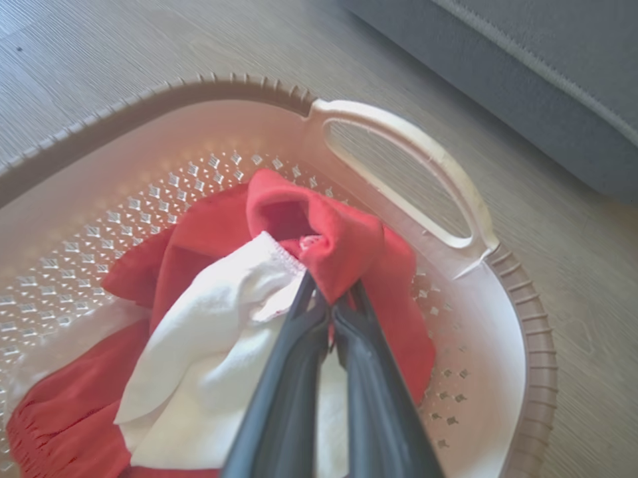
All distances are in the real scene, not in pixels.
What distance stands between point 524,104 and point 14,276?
1.283 ft

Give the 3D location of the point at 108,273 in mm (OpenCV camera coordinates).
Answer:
(-128, 21, 207)

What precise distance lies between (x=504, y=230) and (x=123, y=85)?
46.3cm

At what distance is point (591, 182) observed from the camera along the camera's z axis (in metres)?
0.301

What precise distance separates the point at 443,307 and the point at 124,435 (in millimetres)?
190

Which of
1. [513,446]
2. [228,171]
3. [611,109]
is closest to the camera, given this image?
[513,446]

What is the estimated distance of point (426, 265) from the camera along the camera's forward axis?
172 millimetres

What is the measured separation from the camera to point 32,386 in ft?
0.653

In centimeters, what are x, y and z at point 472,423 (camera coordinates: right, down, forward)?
(7.4, 8.9, 15.3)

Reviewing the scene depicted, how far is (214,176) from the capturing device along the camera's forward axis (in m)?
0.201

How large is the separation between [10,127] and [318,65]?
34.1cm

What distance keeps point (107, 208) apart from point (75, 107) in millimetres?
247

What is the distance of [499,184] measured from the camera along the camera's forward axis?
39.1 cm

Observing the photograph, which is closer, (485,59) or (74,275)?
(74,275)

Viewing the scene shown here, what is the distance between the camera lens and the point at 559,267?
1.175 feet

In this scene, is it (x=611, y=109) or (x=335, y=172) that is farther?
(x=611, y=109)

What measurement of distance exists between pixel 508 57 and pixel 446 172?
8.60 inches

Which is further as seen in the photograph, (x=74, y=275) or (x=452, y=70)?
(x=452, y=70)

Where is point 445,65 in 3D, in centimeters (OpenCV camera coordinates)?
(12.7, -17.5, 31.2)

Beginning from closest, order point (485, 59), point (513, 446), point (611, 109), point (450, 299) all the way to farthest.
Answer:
point (513, 446) < point (450, 299) < point (611, 109) < point (485, 59)

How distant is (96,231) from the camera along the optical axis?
0.622ft

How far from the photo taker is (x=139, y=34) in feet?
1.305

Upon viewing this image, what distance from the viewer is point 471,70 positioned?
0.295 m
